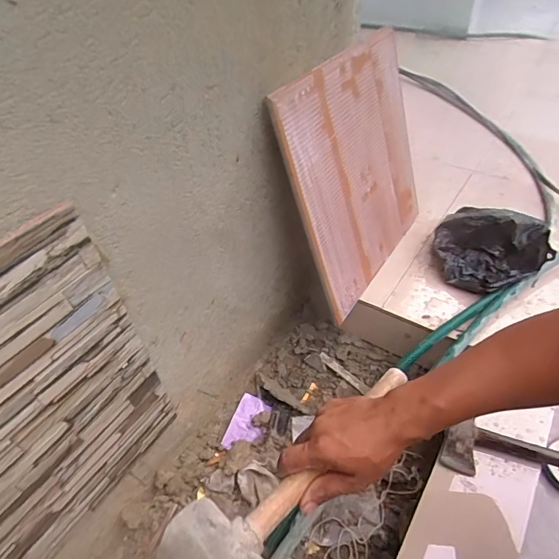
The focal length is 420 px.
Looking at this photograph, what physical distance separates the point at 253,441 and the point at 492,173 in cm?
88.9

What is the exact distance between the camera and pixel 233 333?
718mm

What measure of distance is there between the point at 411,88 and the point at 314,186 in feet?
3.66

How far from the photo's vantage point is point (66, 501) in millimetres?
502

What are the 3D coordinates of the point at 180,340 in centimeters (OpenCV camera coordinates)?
(-14.3, 8.8, 60.2)

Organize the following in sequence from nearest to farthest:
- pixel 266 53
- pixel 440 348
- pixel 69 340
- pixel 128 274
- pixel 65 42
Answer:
pixel 65 42 → pixel 69 340 → pixel 128 274 → pixel 266 53 → pixel 440 348

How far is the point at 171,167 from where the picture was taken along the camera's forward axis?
0.47 m

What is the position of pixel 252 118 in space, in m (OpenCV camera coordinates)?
(-0.035, -0.211, 0.550)

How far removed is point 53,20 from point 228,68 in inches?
8.10

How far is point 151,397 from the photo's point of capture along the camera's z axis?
1.878 feet

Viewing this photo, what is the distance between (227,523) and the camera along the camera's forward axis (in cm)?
38.4

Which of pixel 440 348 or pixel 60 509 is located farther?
pixel 440 348

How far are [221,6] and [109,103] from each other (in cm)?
17.2

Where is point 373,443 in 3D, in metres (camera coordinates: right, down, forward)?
(0.090, 0.157, 0.399)

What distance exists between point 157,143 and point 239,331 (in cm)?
38.0

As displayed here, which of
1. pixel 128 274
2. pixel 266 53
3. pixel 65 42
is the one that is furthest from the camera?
pixel 266 53

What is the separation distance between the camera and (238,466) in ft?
2.27

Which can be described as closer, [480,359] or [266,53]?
[480,359]

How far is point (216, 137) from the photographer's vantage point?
20.01 inches

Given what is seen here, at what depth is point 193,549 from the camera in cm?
35.8

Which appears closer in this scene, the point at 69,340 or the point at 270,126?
the point at 69,340

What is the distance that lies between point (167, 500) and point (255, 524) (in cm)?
33.2

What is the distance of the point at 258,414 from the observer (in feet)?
2.53
